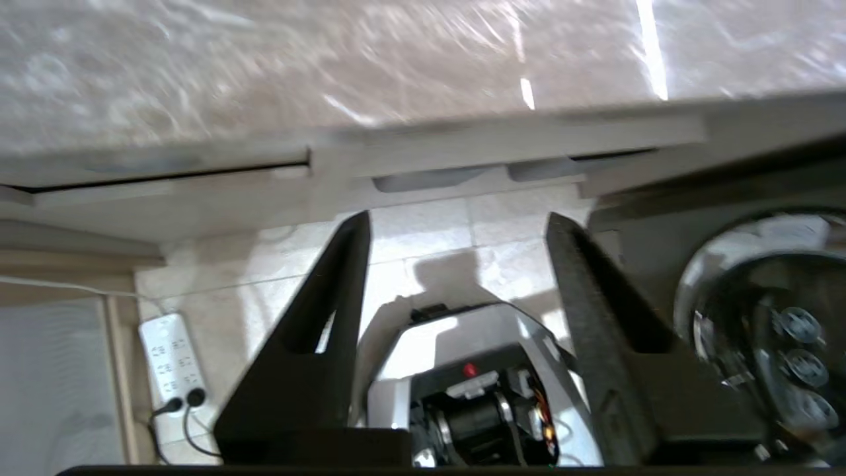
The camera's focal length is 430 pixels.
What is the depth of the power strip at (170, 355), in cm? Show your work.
True size ≈ 19.8 cm
Edge pixels: (157, 318), (185, 398)
Size in pixels = √((185 - 157)² + (398 - 318)²) = 85 px
Depth = focal length · true size / size in pixels = 430 · 19.8 / 85 = 100.2 cm
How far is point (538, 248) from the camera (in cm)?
127.1
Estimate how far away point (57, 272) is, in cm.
63.6
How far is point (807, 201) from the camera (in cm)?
69.5
